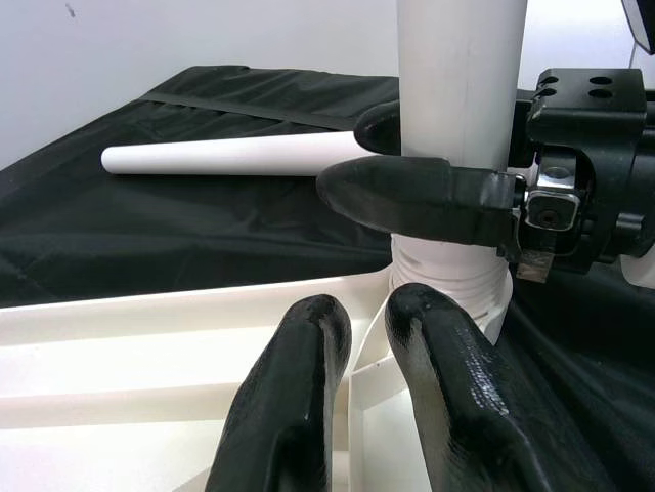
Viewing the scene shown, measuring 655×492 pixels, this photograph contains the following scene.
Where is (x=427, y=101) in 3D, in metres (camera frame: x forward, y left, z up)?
(0.124, -0.029, 0.045)

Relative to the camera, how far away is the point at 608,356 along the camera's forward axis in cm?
16.6

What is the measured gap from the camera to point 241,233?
0.247 metres

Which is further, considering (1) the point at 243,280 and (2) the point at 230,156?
(2) the point at 230,156

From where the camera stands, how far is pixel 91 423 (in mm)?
189

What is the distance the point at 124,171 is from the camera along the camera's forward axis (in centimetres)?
31.8

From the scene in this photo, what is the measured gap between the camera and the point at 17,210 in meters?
0.316

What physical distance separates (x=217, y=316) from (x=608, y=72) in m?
0.176

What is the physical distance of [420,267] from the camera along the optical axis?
0.152 meters

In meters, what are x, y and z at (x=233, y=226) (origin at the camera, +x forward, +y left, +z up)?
(0.253, 0.059, 0.014)

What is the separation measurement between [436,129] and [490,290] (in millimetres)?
70

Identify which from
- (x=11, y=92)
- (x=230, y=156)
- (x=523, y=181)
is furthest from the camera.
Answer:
(x=11, y=92)

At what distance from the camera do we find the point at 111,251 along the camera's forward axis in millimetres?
255

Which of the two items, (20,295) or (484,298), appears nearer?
(484,298)

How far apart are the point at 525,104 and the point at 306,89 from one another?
1.056 feet

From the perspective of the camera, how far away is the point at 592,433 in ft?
0.487

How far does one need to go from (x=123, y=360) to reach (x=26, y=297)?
0.268 ft

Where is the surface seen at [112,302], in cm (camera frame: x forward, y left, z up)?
(19.8, 10.5, -2.6)

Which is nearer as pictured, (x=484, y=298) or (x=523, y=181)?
(x=523, y=181)

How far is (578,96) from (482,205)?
41 millimetres

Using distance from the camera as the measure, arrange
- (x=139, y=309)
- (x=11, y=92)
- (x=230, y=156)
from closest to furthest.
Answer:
1. (x=139, y=309)
2. (x=230, y=156)
3. (x=11, y=92)

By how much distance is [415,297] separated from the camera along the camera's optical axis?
89 mm
